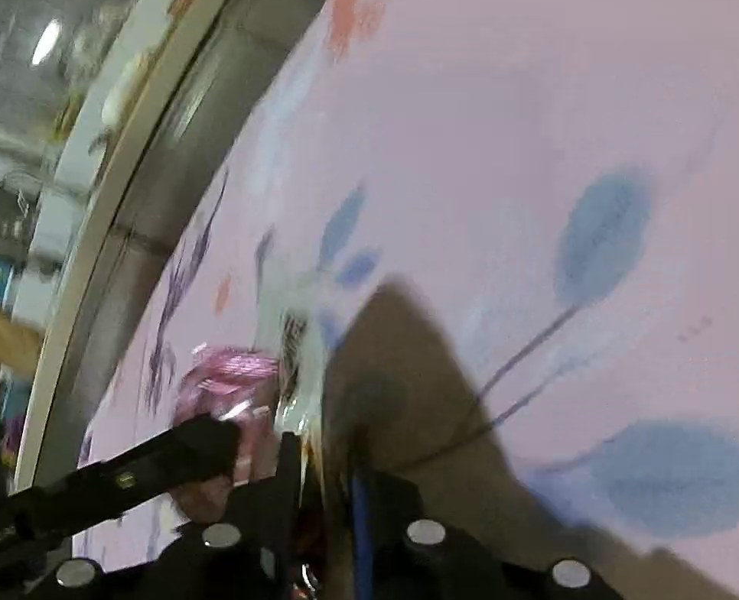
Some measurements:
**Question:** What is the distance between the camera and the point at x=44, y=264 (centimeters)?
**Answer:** Somewhere near 97.1 centimeters.

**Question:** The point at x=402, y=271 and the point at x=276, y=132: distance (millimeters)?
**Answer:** ~224 millimeters

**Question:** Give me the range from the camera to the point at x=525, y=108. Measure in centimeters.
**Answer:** 13.4 centimeters or so.

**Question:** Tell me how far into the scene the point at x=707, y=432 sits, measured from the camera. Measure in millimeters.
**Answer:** About 71 millimeters from the camera.

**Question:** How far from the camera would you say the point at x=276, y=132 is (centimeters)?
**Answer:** It's 33.4 centimeters away.

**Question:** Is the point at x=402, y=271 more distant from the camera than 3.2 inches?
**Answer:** yep

